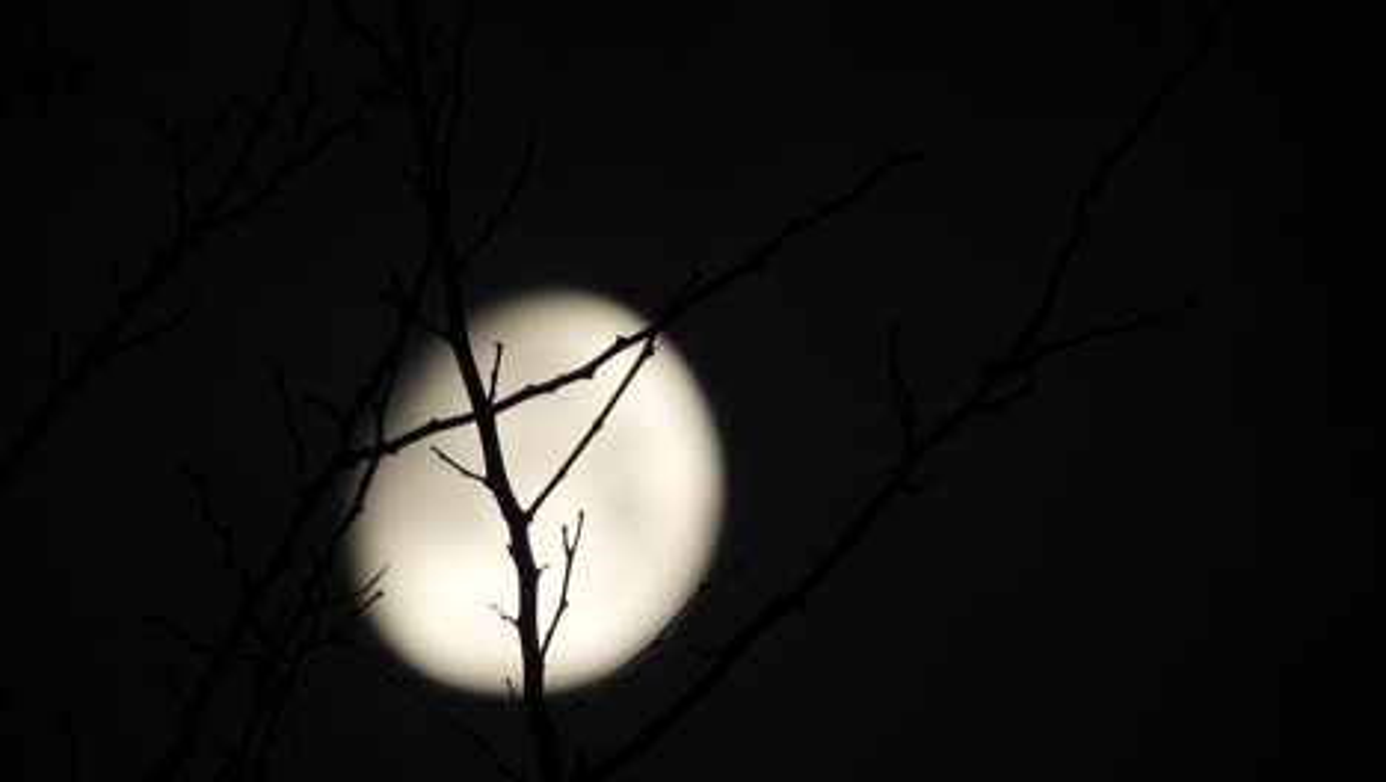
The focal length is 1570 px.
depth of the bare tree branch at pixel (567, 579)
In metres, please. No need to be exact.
1.2
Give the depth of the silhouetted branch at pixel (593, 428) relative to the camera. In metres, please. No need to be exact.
1.2
